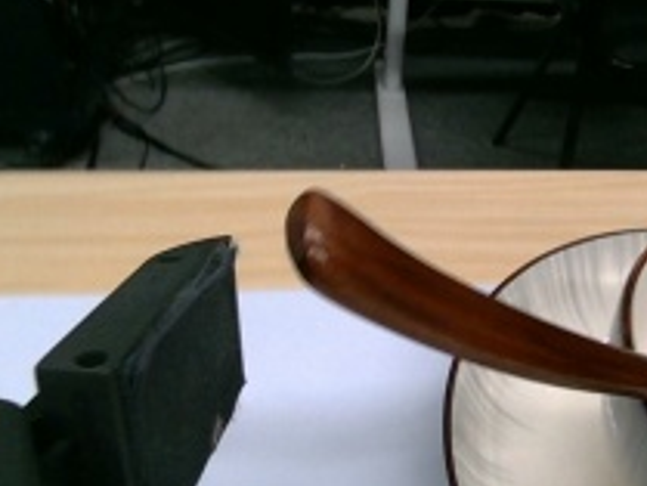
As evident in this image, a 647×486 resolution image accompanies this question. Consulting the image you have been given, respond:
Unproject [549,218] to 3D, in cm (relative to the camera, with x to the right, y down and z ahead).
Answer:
(10.9, -1.2, 31.1)

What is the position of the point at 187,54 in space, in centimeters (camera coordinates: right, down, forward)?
(-33.5, -47.9, 180.1)

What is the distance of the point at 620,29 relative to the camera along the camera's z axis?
3.128 ft

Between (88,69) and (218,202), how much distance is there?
1306 mm

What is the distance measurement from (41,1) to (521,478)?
130.0 centimetres

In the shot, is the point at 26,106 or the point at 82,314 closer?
the point at 82,314

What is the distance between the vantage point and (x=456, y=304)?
3.83 inches

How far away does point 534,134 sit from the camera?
1498 millimetres

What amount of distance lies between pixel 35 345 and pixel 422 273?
0.557 ft

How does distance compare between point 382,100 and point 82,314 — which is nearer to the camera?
point 82,314

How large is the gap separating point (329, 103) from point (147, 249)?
1.394m

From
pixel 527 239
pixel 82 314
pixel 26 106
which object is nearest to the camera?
pixel 82 314

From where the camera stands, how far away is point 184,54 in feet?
5.909

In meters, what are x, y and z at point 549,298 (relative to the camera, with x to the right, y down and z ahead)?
(0.072, 0.018, 0.205)

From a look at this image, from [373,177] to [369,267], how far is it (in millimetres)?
249

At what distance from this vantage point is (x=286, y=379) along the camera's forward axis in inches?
8.46

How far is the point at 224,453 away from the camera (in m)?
0.196

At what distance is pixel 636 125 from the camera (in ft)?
4.968

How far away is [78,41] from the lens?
1.513 meters

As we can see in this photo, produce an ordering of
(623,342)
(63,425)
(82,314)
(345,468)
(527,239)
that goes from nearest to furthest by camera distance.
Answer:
(63,425)
(623,342)
(345,468)
(82,314)
(527,239)

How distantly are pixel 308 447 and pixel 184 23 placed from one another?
5.547ft

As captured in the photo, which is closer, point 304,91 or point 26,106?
point 26,106

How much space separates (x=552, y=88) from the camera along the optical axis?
162.4 centimetres
